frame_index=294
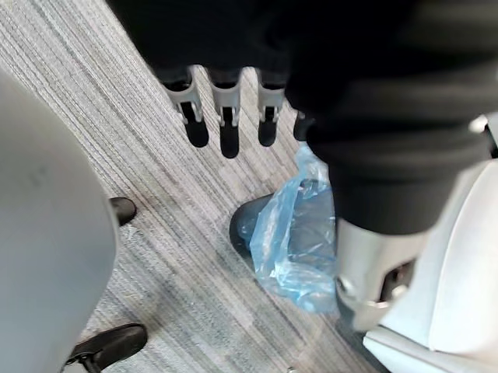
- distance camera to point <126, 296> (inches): 20.0
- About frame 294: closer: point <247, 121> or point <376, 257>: point <376, 257>
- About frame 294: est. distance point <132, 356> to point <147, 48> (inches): 24.8
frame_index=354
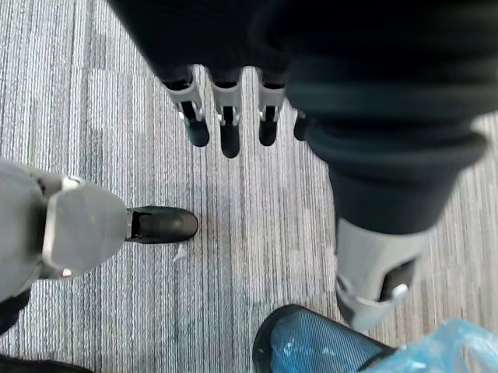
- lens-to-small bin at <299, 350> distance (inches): 14.8
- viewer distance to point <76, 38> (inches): 16.4
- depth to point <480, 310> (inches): 32.3
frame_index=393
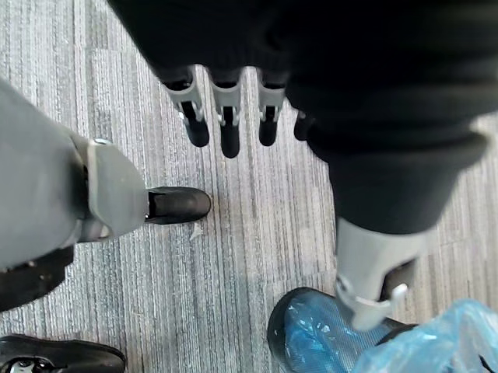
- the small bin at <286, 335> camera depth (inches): 18.5
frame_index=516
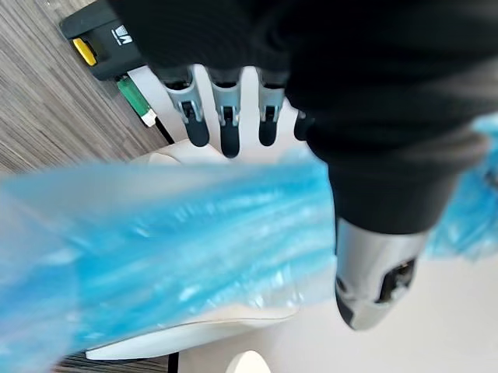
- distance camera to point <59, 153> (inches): 35.1
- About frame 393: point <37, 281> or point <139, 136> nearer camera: point <37, 281>
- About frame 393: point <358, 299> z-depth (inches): 3.4
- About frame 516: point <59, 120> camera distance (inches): 36.5
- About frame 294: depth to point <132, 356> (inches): 19.8
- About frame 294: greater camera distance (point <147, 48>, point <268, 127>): point <268, 127>
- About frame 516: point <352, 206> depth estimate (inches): 2.5
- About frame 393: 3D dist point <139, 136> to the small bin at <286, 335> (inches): 18.7
